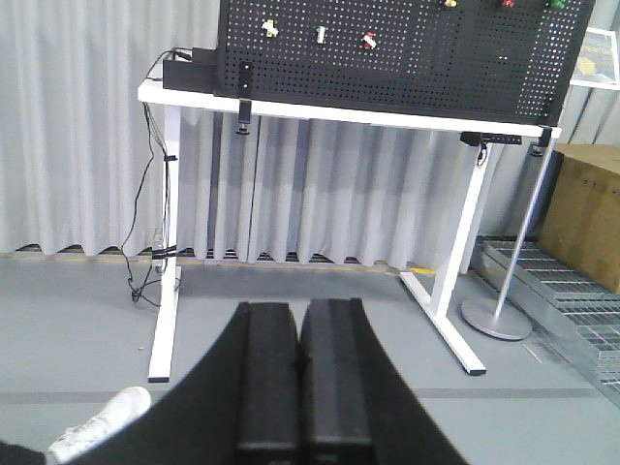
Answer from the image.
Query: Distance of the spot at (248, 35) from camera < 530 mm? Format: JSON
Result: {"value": false}
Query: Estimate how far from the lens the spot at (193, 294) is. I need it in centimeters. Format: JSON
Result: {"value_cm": 188.7}
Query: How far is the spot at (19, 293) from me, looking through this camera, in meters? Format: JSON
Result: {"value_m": 1.756}
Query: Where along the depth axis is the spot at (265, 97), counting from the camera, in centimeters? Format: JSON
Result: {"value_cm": 122.6}
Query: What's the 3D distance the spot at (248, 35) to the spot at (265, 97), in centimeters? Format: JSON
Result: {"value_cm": 15.4}
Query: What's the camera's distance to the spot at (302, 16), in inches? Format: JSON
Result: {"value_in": 45.8}
